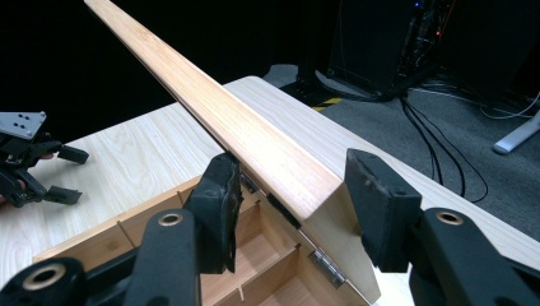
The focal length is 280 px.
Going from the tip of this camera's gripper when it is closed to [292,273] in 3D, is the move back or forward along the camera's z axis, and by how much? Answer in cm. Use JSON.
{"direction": "forward", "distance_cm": 19.0}

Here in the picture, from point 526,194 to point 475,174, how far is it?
0.19m

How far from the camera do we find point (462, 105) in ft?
5.50

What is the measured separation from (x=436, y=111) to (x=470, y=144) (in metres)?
0.31

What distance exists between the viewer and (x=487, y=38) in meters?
1.54

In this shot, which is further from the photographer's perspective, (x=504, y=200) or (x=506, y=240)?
(x=504, y=200)

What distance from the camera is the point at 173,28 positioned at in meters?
1.22

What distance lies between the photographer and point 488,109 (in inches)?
64.57

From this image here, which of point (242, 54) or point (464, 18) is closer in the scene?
point (242, 54)

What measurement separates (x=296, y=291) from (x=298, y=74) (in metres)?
1.58

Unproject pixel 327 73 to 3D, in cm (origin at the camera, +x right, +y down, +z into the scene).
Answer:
(39.6, -53.7, 187.6)

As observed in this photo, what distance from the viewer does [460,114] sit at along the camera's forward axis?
1.61 m

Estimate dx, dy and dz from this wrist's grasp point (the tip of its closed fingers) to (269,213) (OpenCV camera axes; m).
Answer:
(-0.009, 0.061, 0.195)

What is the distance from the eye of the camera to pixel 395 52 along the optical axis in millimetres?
1538

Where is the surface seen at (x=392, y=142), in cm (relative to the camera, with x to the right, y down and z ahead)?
(64.2, -5.4, 143.8)

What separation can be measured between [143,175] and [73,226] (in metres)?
0.12

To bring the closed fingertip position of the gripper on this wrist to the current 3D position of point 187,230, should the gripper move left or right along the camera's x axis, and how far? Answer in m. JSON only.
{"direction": "left", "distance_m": 0.028}

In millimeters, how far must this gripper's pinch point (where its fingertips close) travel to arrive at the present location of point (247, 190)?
229

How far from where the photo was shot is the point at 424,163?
1317 millimetres

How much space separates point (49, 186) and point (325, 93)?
156.0 cm

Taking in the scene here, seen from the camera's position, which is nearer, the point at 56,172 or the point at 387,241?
the point at 387,241

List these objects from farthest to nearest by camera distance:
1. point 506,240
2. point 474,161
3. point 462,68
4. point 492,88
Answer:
point 462,68 > point 492,88 > point 474,161 > point 506,240

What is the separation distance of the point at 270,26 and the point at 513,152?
1.42 metres

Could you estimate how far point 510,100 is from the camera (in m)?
1.70

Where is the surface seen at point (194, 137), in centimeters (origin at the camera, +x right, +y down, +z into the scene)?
(-14.3, -3.0, 52.8)

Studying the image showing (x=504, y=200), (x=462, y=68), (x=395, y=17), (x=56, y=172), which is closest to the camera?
(x=56, y=172)

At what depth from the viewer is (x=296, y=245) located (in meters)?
0.27
